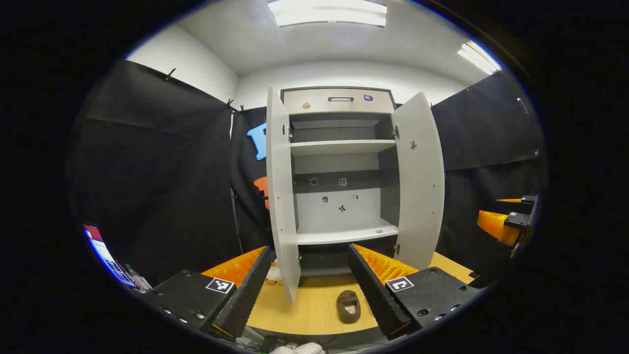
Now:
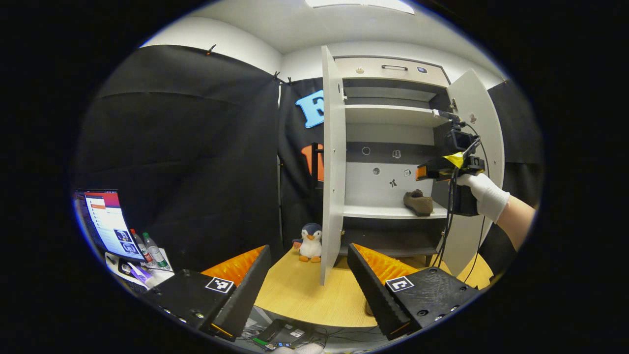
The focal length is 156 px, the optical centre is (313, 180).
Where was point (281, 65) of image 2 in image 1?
[236, 90]
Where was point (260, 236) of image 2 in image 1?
hidden
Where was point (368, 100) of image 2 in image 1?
[314, 132]
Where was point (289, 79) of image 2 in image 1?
[241, 108]
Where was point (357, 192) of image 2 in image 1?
[309, 221]
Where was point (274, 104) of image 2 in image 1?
[227, 135]
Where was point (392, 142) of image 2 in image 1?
[338, 171]
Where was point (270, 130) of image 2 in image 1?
[222, 162]
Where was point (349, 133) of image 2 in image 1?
[296, 167]
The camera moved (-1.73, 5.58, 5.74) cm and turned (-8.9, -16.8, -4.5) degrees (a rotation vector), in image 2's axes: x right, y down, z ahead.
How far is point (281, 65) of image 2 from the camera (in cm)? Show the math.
Match in image 1: (236, 90)
Lens distortion: too large to triangulate
Estimated depth ≈ 140.0 cm
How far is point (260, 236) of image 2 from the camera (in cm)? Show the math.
Match in image 1: hidden, so can't triangulate
Estimated depth ≈ 101.8 cm
